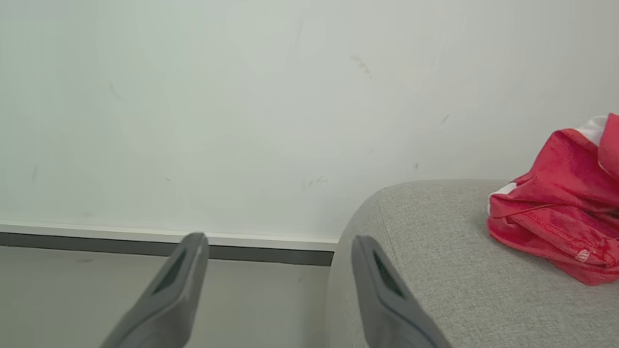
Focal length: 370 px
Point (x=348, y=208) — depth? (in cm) Approx. 76.9 centimeters
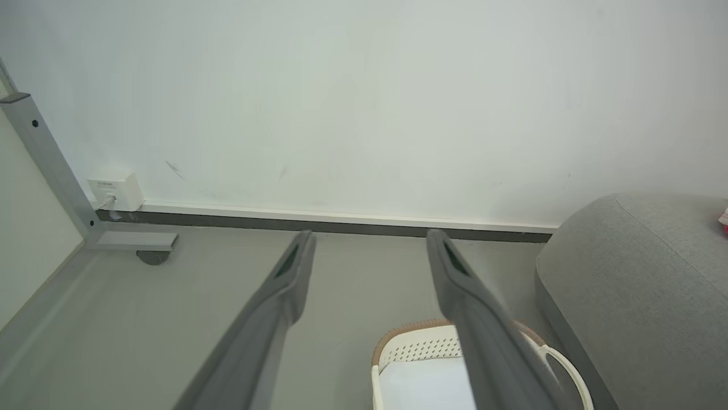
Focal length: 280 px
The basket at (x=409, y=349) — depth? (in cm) Approx. 48.2 centimeters
